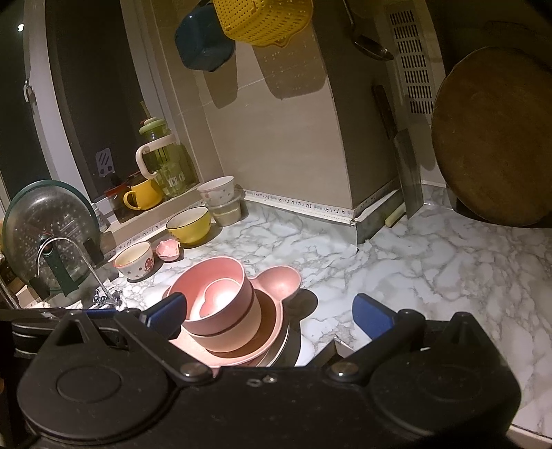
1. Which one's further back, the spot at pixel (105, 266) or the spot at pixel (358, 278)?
the spot at pixel (105, 266)
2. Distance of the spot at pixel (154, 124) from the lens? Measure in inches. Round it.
26 in
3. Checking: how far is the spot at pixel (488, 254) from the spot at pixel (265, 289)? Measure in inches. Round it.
17 in
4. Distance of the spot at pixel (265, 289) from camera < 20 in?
yes
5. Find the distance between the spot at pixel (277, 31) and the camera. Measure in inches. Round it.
13 in
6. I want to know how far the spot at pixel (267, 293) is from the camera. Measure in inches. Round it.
15 in
